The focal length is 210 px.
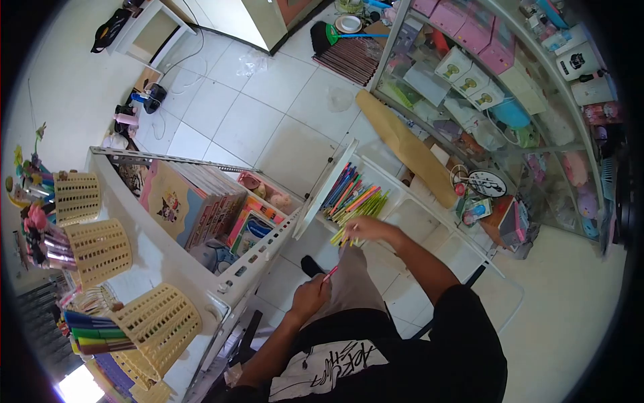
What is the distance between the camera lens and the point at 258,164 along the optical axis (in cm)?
124.8

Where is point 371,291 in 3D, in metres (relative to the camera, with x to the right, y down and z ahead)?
(0.172, 0.301, 0.600)

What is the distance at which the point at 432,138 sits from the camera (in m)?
1.128

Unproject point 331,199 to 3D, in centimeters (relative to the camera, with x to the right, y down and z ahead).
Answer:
(5.6, 0.9, 80.6)

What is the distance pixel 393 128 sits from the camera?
1.079 m

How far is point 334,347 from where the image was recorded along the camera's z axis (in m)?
0.290

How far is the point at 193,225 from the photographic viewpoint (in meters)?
0.416

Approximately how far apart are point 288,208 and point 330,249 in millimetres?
586

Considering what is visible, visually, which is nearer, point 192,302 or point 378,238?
point 192,302

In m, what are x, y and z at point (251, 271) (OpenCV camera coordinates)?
(-0.092, 0.104, 0.266)

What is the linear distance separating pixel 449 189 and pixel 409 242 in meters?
0.857

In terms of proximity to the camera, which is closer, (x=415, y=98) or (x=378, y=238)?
(x=378, y=238)

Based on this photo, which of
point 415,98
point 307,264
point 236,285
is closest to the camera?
point 236,285

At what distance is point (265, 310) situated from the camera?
4.525 ft

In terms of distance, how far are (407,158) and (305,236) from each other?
84.2 cm

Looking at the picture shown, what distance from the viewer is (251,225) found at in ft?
1.725

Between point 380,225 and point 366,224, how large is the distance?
3.9cm

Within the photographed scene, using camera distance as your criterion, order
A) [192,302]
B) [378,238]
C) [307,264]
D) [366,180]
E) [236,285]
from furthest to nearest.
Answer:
[307,264] > [366,180] > [378,238] > [236,285] > [192,302]

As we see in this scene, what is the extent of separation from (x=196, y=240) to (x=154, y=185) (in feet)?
0.602

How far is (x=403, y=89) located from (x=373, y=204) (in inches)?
25.04

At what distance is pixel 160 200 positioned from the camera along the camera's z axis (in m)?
0.411

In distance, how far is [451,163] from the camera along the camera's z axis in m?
1.087
